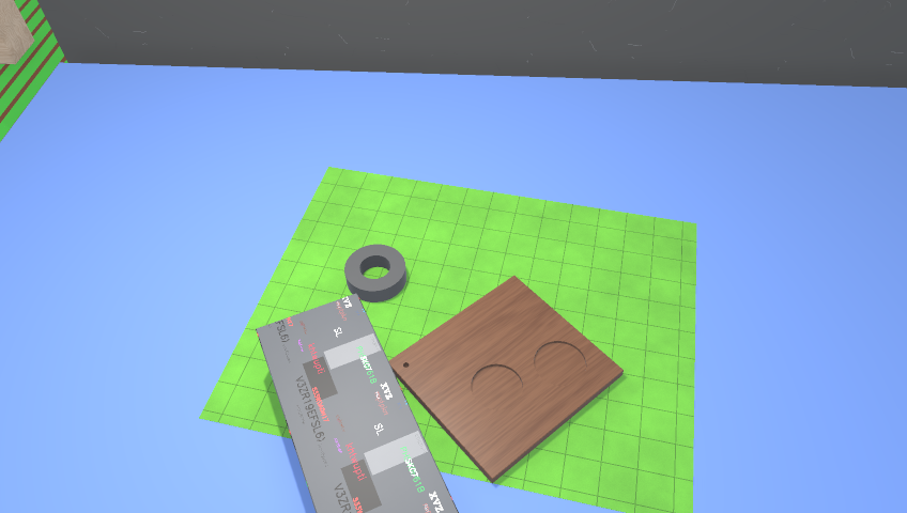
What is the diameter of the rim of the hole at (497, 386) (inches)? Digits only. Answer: 1.9
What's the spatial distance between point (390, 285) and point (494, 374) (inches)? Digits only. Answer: 5.6
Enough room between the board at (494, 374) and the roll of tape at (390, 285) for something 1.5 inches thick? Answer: yes
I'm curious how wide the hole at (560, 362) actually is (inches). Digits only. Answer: 2.0
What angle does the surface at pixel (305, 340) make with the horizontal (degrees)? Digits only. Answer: 0
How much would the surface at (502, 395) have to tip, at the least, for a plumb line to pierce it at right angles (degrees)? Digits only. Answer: 0
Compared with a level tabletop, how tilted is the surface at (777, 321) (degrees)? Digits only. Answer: 0
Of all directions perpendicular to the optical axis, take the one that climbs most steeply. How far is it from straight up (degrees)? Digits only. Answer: 49
